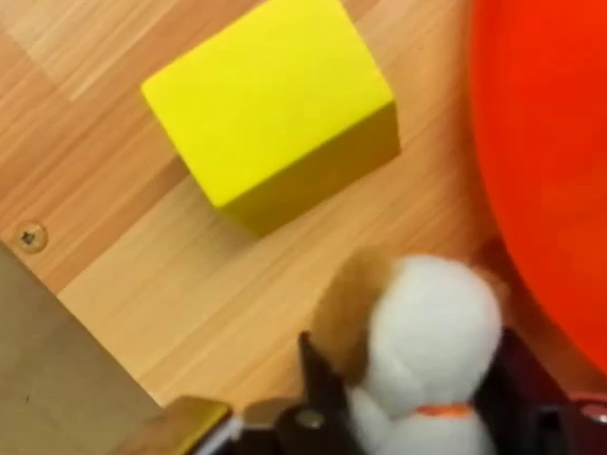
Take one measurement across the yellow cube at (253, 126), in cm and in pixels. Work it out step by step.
True size ≈ 4.1 cm
Edge pixels: (187, 168), (371, 53)
Size in pixels = √((371 − 187)² + (168 − 53)²) = 217 px
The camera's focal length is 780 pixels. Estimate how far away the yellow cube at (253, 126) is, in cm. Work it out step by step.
Distance = focal length × true size ÷ size in pixels = 780 × 4.1 ÷ 217 = 14.7 cm
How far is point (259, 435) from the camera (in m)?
0.129
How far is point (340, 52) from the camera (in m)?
0.144
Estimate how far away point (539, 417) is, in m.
0.129
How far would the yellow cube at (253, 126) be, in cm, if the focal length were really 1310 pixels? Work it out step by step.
Distance = focal length × true size ÷ size in pixels = 1310 × 4.1 ÷ 217 = 24.8 cm
